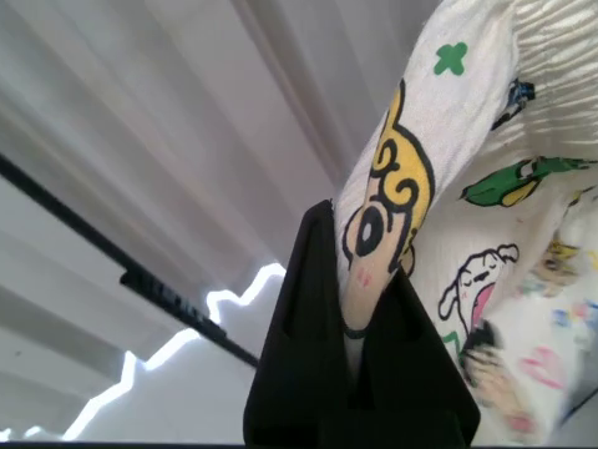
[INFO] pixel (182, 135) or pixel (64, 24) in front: pixel (64, 24)
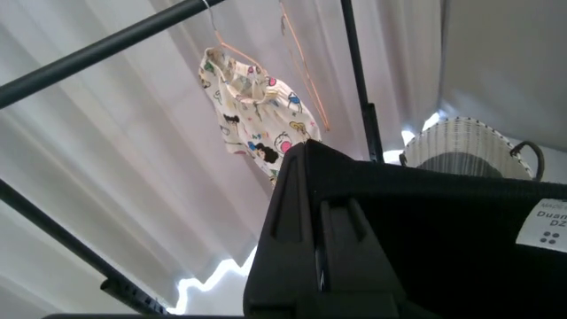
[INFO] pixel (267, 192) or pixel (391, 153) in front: pixel (267, 192)
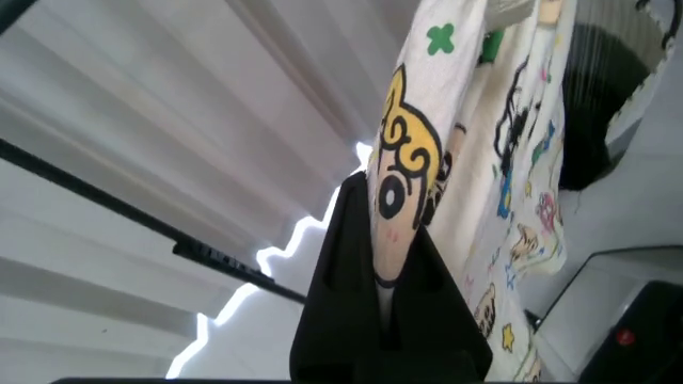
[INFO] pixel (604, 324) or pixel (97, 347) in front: pixel (604, 324)
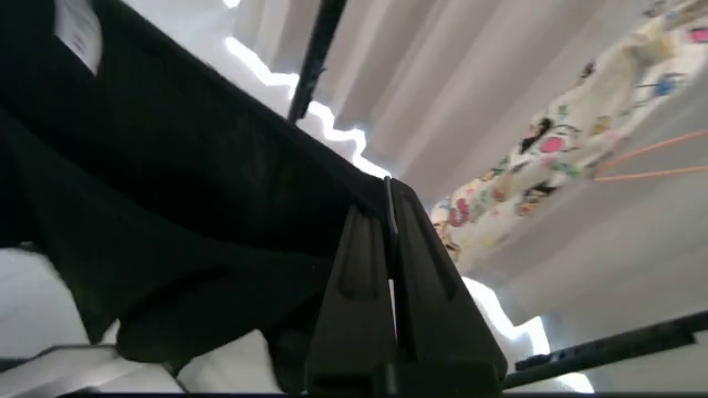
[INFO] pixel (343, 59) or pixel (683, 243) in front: pixel (683, 243)
